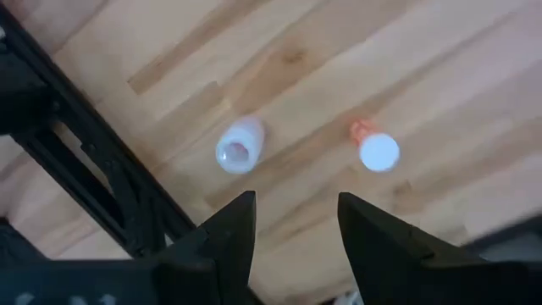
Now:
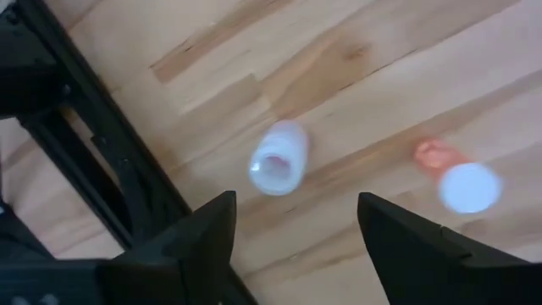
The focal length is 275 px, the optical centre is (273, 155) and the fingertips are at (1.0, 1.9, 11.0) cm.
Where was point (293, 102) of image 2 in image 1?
[250, 101]
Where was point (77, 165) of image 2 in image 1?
[69, 171]
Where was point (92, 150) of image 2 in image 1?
[81, 157]
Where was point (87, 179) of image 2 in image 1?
[79, 183]
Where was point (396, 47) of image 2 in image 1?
[331, 47]
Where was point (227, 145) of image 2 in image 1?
[199, 142]
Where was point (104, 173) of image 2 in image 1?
[93, 176]
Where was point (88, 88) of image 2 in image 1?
[75, 103]
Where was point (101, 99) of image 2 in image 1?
[86, 111]
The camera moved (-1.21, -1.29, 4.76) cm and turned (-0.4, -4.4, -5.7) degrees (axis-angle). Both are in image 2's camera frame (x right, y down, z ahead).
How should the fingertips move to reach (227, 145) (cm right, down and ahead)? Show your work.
Same point in image 1: (199, 142)
Lens distortion: small
Without the rotation = (199, 142) rotated by (0.4, 4.4, 5.7) degrees = (223, 134)
Parallax in y = 134 − 145 = -11 px
Pixels from centre = 134 − 155 = -21 px
Depth = (focal length × move down − pixels from centre × move ahead) / parallax = (275 × (-1.29) − (-21) × 4.76) / (-11) = (-354.75 − (-99.96)) / (-11) = -254.79 / (-11) = 23.2 cm
Right of the camera = (x − centre x) × depth / focal length = (227 − 273) × 23.2 / 275 = -3.9 cm
Down from the camera = (y − centre y) × depth / focal length = (145 − 155) × 23.2 / 275 = -0.8 cm
Offset = (right, down, depth) − fingertips = (-3.9, -0.8, 23.2) − (1.0, 1.9, 11.0) = (-4.9, -2.7, 12.2) cm
Would the fingertips close on that exact spot? no
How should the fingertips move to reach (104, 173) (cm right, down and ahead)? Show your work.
Same point in image 1: (93, 176)
Lens distortion: small
Without the rotation = (93, 176) rotated by (0.4, 4.4, 5.7) degrees = (121, 157)
Parallax in x = 121 − 104 = 17 px
Pixels from centre = 121 − 273 = -152 px
Depth = (focal length × move right − pixels from centre × move ahead) / parallax = (275 × (-1.21) − (-152) × 4.76) / 17 = (-332.75 − (-723.52)) / 17 = 390.77 / 17 = 23.0 cm
Right of the camera ≈ -14.3 cm
Down from the camera ≈ 1.5 cm
Offset = (right, down, depth) − fingertips = (-14.3, 1.5, 23.0) − (1.0, 1.9, 11.0) = (-15.3, -0.4, 12.0) cm
Would the fingertips close on that exact spot? no
